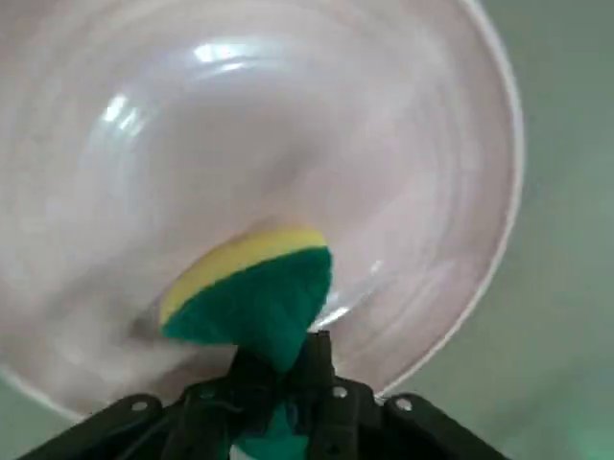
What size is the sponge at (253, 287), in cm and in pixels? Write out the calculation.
Actual span ~ 5.5 cm
Endpoints: (190, 268), (321, 309)
Apparent span = sqrt((321 - 190)**2 + (309 - 268)**2) = 137 px
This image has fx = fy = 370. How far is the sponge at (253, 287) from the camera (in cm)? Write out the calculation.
Depth = focal length * actual span / apparent span = 370 * 5.5 / 137 = 14.9 cm
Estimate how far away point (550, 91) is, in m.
0.162
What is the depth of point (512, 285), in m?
0.208
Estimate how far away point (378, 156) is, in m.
0.151
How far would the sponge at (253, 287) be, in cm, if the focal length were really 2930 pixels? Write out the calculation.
Depth = focal length * actual span / apparent span = 2930 * 5.5 / 137 = 117.6 cm
